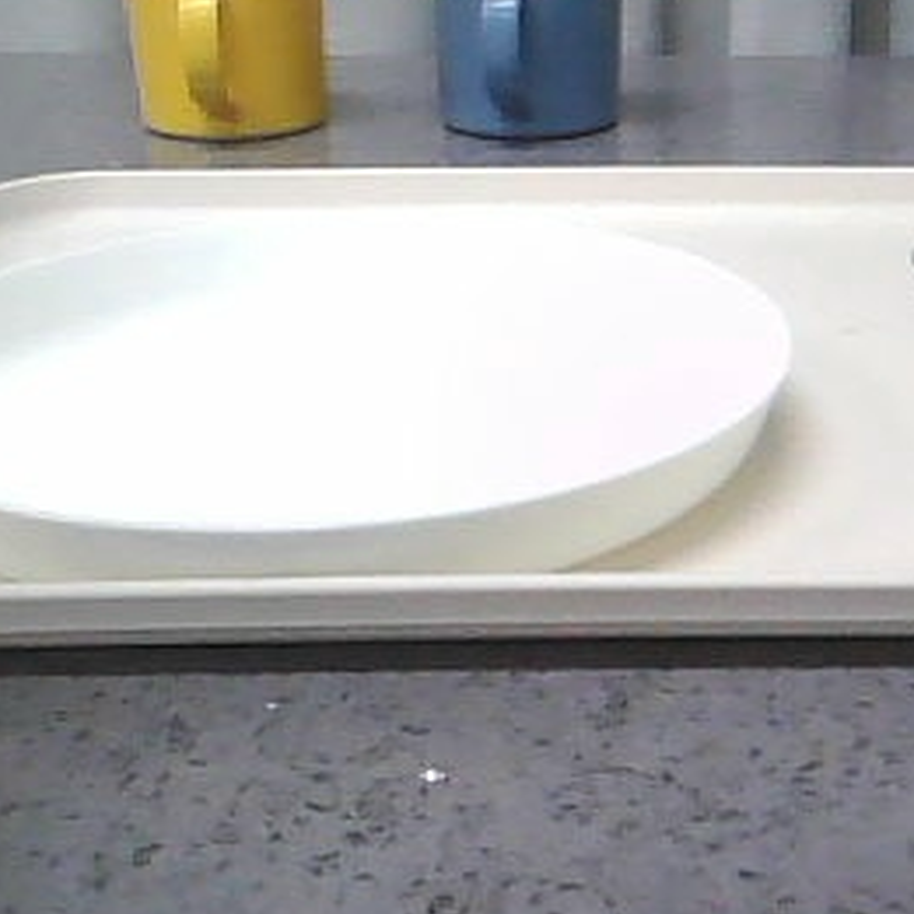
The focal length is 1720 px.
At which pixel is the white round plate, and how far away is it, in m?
(5, 411), 0.362 m
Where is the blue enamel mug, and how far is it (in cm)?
(527, 8), 59.2 cm
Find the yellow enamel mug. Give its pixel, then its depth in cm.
(225, 12), 58.9 cm
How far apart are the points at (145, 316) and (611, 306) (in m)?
0.110
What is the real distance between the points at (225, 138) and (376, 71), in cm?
18.5
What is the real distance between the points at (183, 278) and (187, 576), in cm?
16.8
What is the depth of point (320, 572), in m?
0.265
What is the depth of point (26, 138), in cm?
78.7
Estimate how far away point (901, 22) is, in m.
0.795
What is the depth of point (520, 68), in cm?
59.8
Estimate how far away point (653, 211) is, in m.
0.507
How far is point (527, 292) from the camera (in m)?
0.423
